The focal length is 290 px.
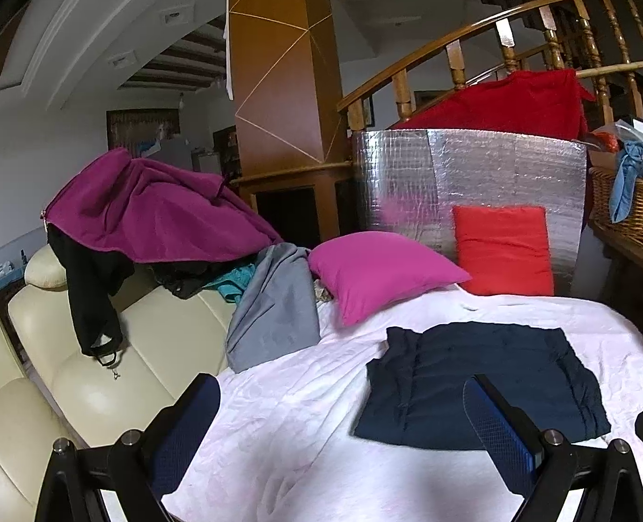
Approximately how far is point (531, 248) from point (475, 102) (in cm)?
61.2

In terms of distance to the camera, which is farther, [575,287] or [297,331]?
[575,287]

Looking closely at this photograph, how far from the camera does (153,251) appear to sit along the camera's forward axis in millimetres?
592

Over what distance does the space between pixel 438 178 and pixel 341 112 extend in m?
0.52

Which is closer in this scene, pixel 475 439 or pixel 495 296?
pixel 475 439

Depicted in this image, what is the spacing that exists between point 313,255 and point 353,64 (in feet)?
13.95

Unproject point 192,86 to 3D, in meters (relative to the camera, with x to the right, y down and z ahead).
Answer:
(-2.218, -3.034, 3.898)

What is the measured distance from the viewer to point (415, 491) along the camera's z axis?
30.8 centimetres

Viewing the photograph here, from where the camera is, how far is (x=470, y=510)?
0.25 metres

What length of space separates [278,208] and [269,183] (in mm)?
110

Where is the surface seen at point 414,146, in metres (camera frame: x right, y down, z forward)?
(0.362, -0.470, 1.047)

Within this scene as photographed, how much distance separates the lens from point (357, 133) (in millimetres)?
1106

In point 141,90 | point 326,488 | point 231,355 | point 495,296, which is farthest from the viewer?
point 141,90

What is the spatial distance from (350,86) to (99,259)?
4.46m

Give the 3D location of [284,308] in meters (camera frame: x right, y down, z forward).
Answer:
(-0.102, 0.130, 0.784)

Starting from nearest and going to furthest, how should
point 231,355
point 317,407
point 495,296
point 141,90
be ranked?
point 317,407
point 231,355
point 495,296
point 141,90

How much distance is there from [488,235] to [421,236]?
30.0cm

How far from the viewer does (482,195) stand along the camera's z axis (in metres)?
1.01

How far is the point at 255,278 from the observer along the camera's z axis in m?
0.80

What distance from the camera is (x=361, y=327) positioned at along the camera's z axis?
771 mm

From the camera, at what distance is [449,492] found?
0.29 m

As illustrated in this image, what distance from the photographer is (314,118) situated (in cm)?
96.8

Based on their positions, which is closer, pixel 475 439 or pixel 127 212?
pixel 475 439
